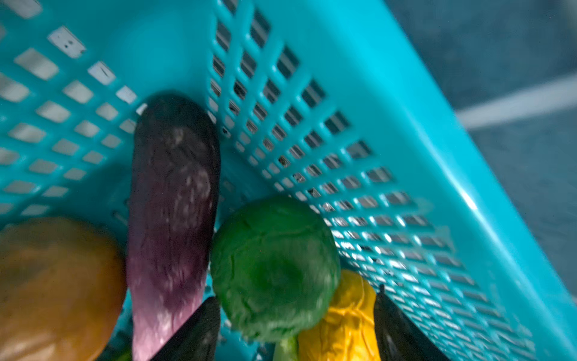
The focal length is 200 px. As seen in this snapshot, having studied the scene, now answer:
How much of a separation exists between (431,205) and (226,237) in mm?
80

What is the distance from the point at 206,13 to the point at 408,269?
0.404 ft

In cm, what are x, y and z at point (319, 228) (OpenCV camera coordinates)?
(1.2, 1.8, 9.6)

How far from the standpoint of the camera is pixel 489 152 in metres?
0.062

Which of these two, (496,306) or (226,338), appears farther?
(226,338)

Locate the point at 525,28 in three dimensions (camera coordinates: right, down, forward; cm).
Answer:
(4.7, -3.0, 4.1)

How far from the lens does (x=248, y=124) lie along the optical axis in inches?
3.68

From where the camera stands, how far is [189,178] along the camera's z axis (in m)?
0.091

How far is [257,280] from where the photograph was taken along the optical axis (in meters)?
0.086

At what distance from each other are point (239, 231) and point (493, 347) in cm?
13.4

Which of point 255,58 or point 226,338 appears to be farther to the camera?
point 226,338

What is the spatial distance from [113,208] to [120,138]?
0.126 feet

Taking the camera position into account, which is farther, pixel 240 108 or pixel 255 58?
pixel 240 108

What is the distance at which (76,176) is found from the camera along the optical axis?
0.311ft

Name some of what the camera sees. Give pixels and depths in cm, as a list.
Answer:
- purple eggplant [174,193]: 8.9 cm
- green vegetable [274,271]: 8.7 cm
- teal basket [343,93]: 5.2 cm

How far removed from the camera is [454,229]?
6.0 centimetres

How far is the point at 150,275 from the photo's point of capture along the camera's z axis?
0.087m

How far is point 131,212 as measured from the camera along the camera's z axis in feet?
0.296
